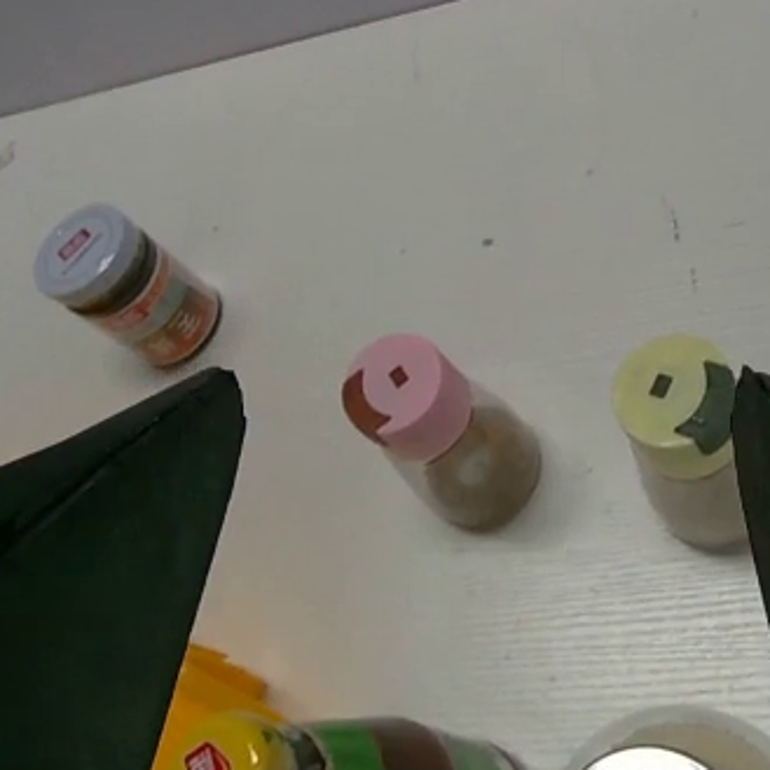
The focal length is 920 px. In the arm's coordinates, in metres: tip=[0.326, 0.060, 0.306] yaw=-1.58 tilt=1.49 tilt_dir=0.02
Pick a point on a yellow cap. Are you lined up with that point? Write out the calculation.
Yellow cap: at (672, 387)
Going straight down, the gripper lands at: (744, 706)
Offset right in the picture ≈ 0.001 m
Offset up in the picture ≈ 0.093 m
Picture right, in the arm's axes = (cos(yaw), sin(yaw)) = (cos(-1.58), sin(-1.58)) = (-0.009, -1.000)
Picture up, in the arm's axes = (-sin(yaw), cos(yaw)) = (1.000, -0.009)
Move = offset right * picture right + offset up * picture up = 0.001 * (-0.009, -1.000) + 0.093 * (1.000, -0.009) = (0.093, -0.002) m
New position = tip + move = (0.326, 0.060) + (0.093, -0.002) = (0.419, 0.058) m
Length of the move = sqrt(0.093^2 + (-0.002)^2) = 0.093 m
Lined up (within 0.02 m)? 0.093 >= 0.02, so no
